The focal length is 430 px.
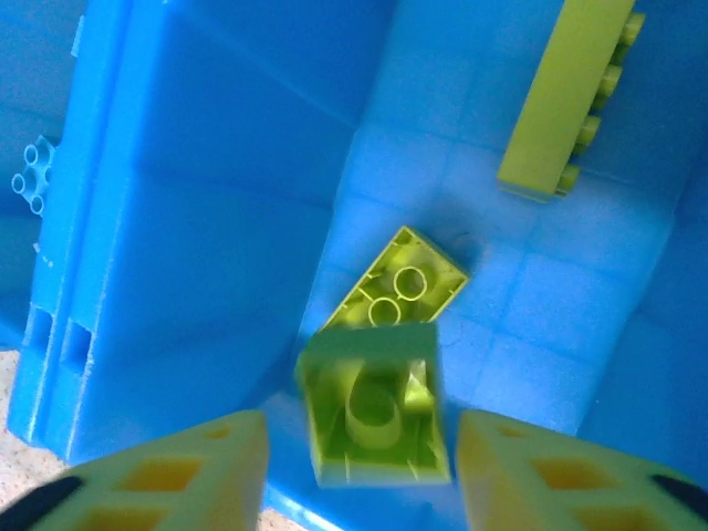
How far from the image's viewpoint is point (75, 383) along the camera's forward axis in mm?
107

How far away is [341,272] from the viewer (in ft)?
0.65

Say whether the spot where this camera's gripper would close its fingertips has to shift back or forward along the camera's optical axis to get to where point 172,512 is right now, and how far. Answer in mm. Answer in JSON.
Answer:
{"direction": "back", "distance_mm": 38}

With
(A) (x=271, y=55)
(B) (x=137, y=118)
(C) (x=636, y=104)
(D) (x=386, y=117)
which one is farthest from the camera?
(D) (x=386, y=117)

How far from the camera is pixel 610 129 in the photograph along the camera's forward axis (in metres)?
0.16

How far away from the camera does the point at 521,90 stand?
168 millimetres

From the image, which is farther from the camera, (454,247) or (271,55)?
(454,247)

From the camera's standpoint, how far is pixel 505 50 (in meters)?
0.17

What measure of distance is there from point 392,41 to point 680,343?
0.15 meters

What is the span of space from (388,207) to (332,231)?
0.094ft

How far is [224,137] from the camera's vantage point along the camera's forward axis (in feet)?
0.40

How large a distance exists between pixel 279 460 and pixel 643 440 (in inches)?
4.76

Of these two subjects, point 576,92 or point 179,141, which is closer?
point 179,141

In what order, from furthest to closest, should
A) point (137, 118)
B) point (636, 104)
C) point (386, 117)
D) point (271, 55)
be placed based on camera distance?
point (386, 117)
point (636, 104)
point (271, 55)
point (137, 118)

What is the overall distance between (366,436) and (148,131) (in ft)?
0.28

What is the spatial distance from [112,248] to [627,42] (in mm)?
159

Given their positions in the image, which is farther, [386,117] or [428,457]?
[386,117]

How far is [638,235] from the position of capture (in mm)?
156

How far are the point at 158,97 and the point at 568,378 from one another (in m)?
0.17

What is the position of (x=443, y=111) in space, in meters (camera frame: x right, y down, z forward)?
(0.036, -0.066, 0.179)

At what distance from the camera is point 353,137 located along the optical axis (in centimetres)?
19.1

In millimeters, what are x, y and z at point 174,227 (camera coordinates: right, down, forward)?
(-48, -11, 114)

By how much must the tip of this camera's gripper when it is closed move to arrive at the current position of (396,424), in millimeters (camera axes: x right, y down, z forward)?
(8, 1, 7)

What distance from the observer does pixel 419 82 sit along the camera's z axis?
0.18 metres

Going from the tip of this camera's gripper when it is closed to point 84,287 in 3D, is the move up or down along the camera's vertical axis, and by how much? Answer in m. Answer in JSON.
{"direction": "up", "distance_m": 0.030}

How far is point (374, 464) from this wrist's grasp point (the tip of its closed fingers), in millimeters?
12

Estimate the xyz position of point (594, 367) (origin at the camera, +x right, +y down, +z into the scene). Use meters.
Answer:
(0.091, 0.037, 0.163)
